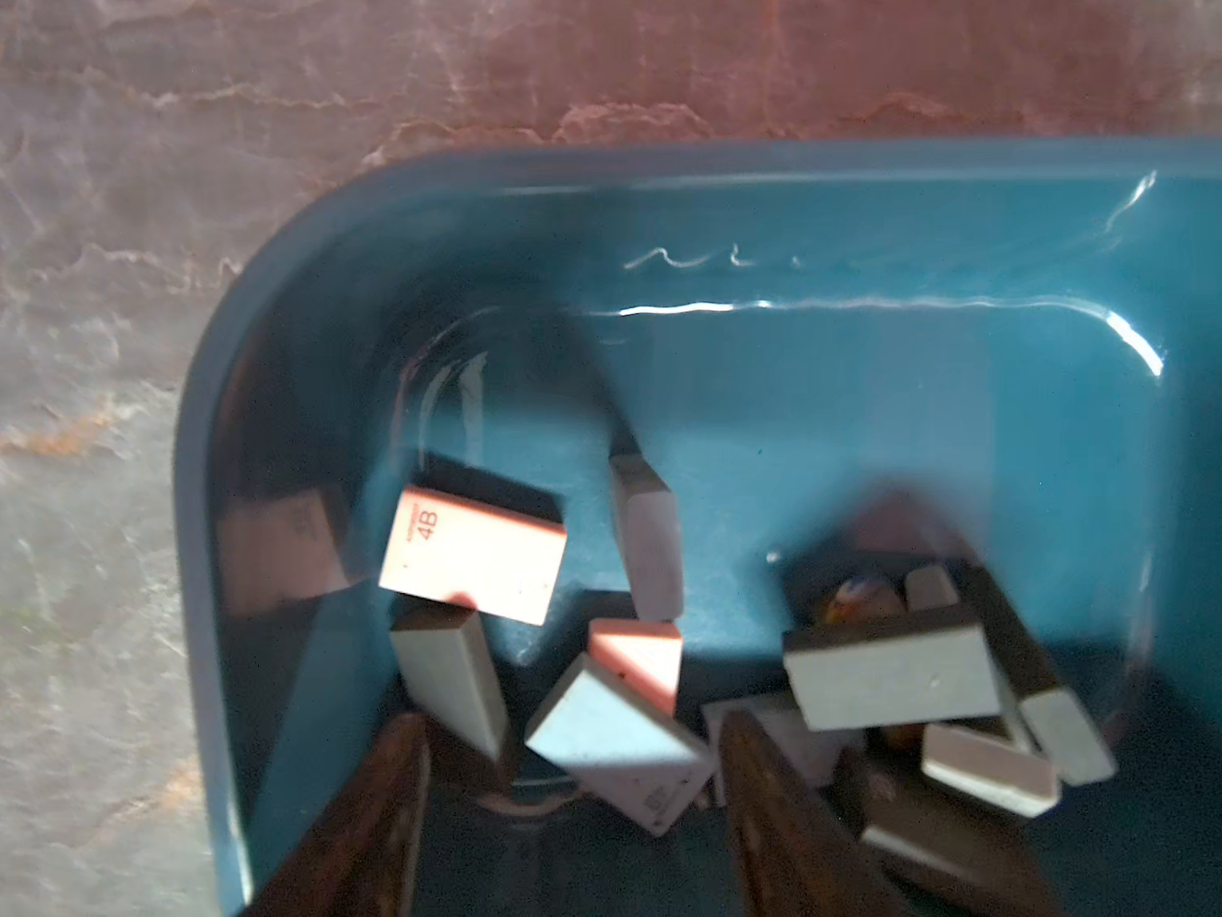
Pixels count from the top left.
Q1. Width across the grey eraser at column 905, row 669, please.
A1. around 1.0in

